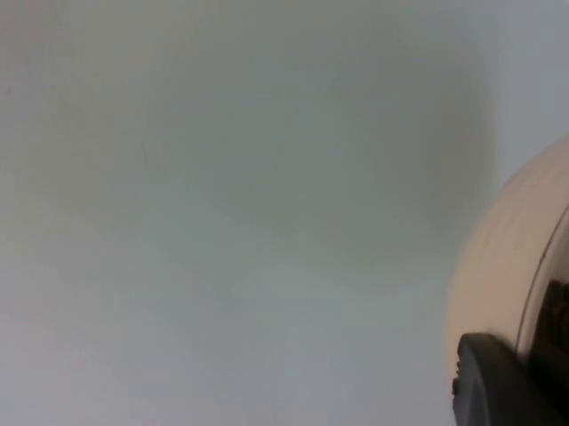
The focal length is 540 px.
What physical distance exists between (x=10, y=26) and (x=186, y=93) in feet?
0.227

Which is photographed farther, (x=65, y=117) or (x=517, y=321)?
(x=65, y=117)

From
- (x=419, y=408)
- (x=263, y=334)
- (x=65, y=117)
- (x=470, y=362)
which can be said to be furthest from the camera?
(x=419, y=408)

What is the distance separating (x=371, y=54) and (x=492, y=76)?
0.222 ft

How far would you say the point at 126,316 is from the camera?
0.233 meters

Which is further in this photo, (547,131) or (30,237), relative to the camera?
(547,131)

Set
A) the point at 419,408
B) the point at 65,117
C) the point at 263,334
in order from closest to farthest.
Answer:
the point at 65,117 → the point at 263,334 → the point at 419,408

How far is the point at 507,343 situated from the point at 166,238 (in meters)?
0.157

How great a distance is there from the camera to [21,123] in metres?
0.213

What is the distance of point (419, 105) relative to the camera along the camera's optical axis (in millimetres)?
265

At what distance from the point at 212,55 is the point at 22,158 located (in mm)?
87

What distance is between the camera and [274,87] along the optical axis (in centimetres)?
23.9

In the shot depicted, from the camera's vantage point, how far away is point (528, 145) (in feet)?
0.939

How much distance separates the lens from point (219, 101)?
0.231 meters

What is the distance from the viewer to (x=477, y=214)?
28.1 centimetres

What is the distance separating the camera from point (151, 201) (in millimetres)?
230

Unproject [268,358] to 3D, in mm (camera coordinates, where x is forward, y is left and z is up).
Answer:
(254, 9, -64)

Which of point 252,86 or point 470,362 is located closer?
point 470,362

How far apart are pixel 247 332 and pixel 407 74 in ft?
0.469

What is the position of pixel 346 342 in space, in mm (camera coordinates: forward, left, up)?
(266, -28, -58)

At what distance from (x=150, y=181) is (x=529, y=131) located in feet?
0.635

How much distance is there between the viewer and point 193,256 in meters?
0.238

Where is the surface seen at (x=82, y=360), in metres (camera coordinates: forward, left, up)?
(0.229, 0.086, -0.058)
